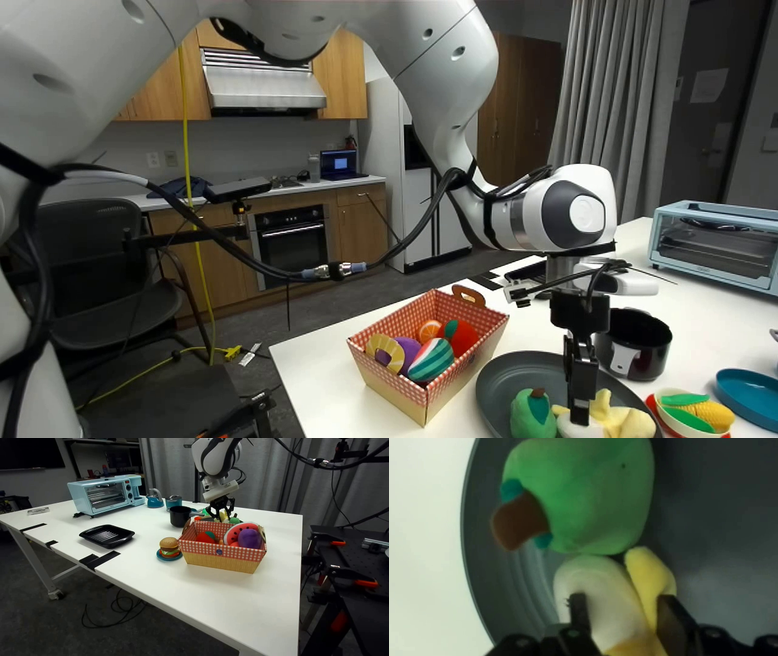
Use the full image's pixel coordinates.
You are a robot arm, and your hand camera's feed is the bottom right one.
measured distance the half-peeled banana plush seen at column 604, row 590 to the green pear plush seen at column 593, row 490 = 5.7 cm.
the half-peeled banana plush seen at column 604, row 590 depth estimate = 16.2 cm.
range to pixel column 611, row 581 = 16.4 cm.
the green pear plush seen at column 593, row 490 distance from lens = 12.2 cm.
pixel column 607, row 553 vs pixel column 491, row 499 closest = Pixel column 607, row 553.
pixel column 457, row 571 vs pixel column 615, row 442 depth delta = 11.8 cm.
